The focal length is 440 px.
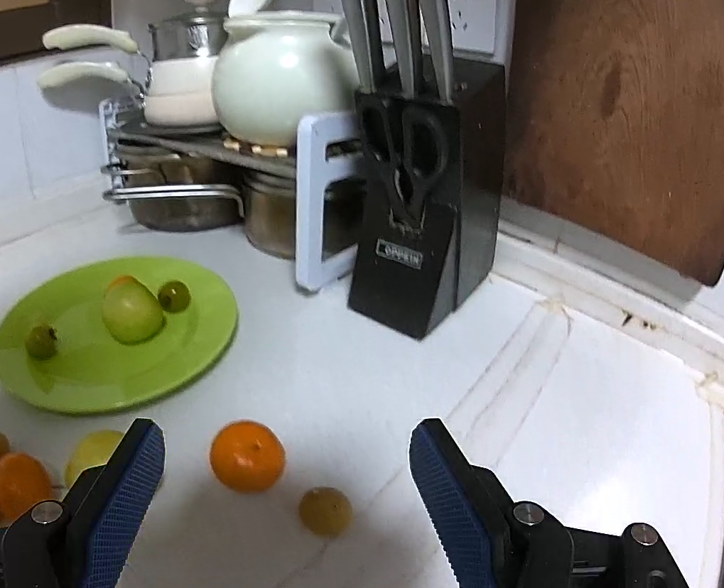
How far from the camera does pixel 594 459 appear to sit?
0.272 metres

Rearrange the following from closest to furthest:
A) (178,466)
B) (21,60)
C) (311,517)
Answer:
(311,517) < (178,466) < (21,60)

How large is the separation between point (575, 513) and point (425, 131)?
265 mm

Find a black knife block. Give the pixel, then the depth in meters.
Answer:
(416, 215), 0.335 meters

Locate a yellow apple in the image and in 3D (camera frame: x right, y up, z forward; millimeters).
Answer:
(93, 451), at (-135, -82, 183)

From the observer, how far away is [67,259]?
43.5 cm

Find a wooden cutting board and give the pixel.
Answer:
(629,66)

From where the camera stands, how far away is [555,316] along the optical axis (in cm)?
43.1

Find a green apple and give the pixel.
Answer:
(132, 314)

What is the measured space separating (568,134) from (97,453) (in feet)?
1.486

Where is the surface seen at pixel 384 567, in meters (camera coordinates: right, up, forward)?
(0.017, -0.142, 0.198)

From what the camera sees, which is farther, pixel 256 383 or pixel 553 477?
pixel 256 383

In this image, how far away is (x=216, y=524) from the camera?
206 mm

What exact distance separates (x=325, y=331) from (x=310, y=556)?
0.202 m

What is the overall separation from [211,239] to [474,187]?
12.70 inches

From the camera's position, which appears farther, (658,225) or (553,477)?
(658,225)

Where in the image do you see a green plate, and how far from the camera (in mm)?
(203, 343), 316 mm

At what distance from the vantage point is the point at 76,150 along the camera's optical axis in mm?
515

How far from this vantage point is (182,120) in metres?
0.452

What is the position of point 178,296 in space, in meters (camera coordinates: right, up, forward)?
(-0.156, -0.002, 0.351)

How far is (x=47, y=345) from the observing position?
27.8 centimetres

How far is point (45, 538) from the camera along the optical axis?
0.054 meters
